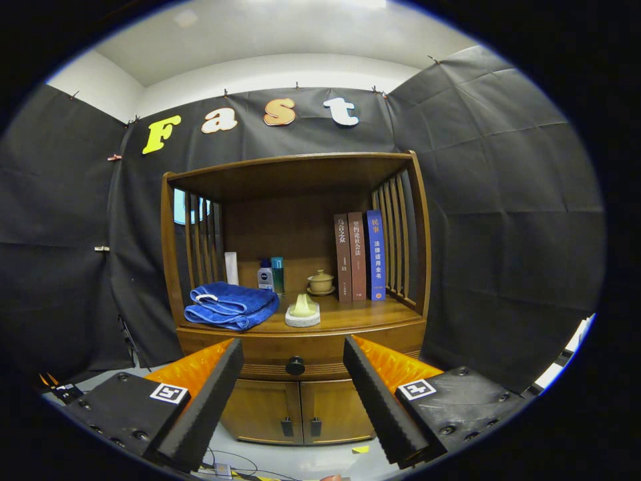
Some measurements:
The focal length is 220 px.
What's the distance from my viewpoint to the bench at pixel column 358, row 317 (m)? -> As far as I can tell, the bench at pixel column 358, row 317 is 0.449m from the camera.
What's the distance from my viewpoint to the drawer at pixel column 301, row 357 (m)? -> As far as I can tell, the drawer at pixel column 301, row 357 is 0.378m from the camera.
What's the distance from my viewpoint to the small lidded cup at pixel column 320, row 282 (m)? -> As far as I can tell, the small lidded cup at pixel column 320, row 282 is 0.636m from the camera.
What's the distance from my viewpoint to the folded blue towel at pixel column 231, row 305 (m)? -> As far as I can tell, the folded blue towel at pixel column 231, row 305 is 0.424m from the camera.
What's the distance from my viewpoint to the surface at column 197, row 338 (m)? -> As far as I can tell, the surface at column 197, row 338 is 0.358m from the camera.
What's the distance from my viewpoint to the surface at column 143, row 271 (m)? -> As far as I can tell, the surface at column 143, row 271 is 0.939m from the camera.
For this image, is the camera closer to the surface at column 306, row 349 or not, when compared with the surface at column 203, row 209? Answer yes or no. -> yes
